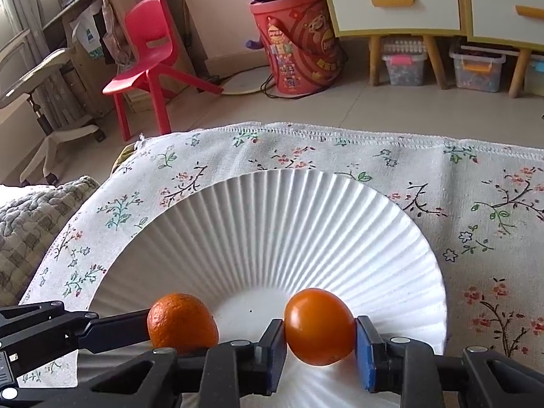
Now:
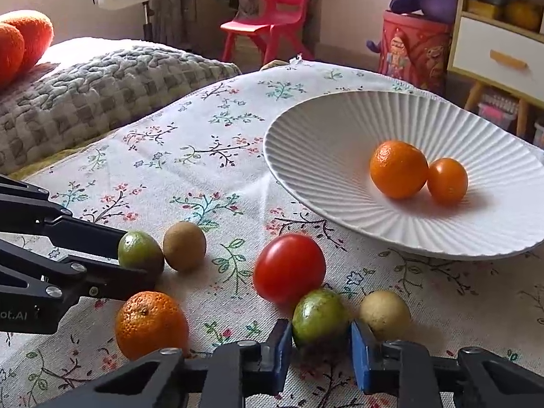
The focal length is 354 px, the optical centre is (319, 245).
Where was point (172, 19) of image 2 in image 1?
[63, 98]
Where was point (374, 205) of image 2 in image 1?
hidden
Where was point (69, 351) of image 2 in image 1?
out of view
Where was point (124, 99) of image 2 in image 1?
[0, 285]
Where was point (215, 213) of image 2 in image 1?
out of view
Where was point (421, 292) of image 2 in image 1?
out of view
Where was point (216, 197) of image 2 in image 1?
out of view
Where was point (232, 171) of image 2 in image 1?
hidden
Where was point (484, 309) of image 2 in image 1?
out of view
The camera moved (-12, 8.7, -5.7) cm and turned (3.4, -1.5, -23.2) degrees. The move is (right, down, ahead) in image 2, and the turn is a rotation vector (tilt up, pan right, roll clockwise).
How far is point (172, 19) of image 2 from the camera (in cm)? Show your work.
Same point in image 1: (63, 98)
Lens distortion: too large to triangulate
Depth by eye ≈ 157.4 cm
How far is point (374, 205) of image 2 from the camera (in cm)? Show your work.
Same point in image 1: hidden, so can't triangulate
Depth by eye ≈ 22.6 cm
